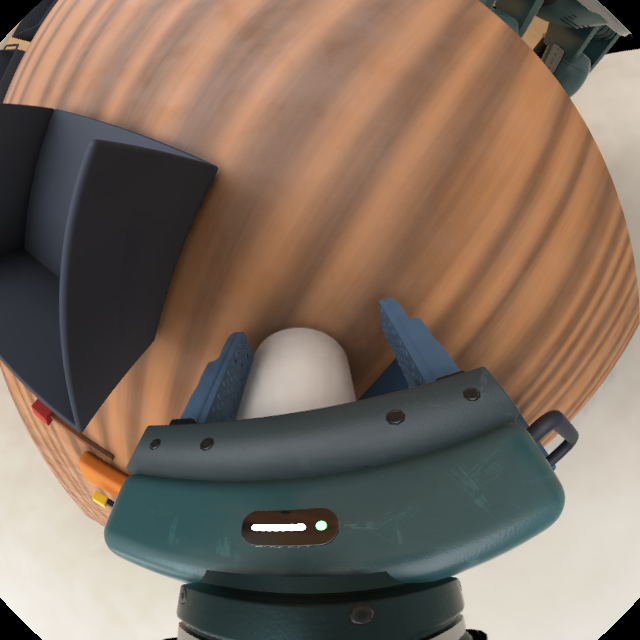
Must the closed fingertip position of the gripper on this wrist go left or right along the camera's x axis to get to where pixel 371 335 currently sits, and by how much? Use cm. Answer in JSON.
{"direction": "right", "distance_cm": 3.9}

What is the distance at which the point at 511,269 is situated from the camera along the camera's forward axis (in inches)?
5.96

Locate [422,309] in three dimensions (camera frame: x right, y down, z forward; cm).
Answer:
(7.0, -0.7, 16.4)

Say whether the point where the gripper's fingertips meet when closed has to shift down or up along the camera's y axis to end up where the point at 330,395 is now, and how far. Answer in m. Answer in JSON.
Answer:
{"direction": "down", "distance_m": 0.029}

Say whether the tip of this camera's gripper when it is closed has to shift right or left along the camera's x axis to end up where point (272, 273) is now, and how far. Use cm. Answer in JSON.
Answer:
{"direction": "left", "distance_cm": 2.4}

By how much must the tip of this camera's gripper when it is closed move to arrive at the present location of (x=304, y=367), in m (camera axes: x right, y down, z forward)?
(-0.003, 0.018, -0.027)

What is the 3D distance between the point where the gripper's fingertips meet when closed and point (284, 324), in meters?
0.023

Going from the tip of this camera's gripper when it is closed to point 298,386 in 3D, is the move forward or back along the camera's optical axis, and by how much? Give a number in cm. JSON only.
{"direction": "back", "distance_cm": 4.0}

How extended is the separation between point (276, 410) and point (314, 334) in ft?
0.217

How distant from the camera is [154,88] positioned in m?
0.088

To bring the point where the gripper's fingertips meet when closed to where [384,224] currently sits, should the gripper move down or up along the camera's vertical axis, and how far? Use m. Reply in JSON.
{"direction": "up", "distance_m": 0.062}

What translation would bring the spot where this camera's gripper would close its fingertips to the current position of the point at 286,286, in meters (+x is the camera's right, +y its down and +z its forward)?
(-0.016, -0.026, 0.001)

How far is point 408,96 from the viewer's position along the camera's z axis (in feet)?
0.333

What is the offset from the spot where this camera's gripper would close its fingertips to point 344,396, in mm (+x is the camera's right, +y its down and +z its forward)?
(16, 31, -32)

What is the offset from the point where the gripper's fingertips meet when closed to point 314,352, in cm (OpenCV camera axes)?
(0.1, 1.2, -1.3)

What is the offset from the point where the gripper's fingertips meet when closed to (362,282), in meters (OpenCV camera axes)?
(0.030, -0.029, 0.002)

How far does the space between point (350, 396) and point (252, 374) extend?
0.055 meters

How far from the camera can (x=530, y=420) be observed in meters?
0.244

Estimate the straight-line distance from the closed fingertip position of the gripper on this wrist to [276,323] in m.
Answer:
0.027

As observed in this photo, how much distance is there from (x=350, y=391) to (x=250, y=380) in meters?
0.054
